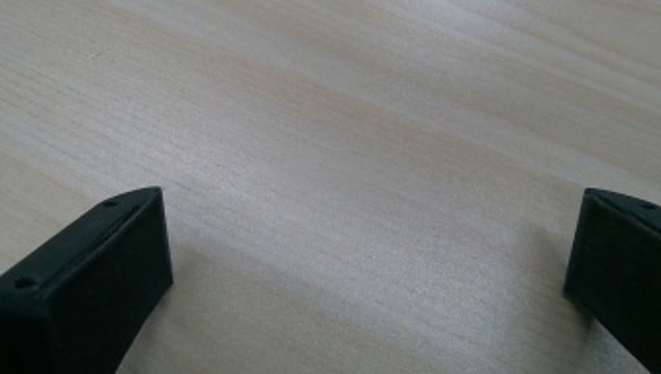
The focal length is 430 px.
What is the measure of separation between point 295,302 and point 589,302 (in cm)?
6.1

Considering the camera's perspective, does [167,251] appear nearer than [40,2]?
Yes

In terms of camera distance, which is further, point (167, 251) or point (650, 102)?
point (650, 102)

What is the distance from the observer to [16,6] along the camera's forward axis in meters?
0.131

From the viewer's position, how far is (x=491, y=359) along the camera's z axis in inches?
3.63

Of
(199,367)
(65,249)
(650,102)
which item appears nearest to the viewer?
(65,249)

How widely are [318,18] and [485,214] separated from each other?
0.249 feet

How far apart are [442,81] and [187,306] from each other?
8.9cm

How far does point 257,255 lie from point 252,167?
0.023 metres

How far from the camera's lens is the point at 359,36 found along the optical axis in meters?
0.127

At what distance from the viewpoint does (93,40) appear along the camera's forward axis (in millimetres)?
126

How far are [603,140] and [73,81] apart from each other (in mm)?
148

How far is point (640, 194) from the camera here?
10.7cm

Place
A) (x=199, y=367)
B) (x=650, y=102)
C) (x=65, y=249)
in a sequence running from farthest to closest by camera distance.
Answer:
(x=650, y=102), (x=199, y=367), (x=65, y=249)

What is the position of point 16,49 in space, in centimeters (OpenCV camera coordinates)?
(-9.4, -4.1, 12.4)

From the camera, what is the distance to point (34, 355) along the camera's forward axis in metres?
0.055

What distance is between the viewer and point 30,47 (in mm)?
125

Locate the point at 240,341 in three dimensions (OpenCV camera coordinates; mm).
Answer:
(-20, 34, 93)

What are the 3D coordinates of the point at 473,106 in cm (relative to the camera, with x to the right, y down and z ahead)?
(4.0, -2.2, 11.7)

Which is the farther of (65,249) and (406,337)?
(406,337)

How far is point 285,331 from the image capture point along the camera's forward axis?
3.70 inches

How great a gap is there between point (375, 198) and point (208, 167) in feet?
0.142

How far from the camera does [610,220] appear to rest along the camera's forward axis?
74 mm
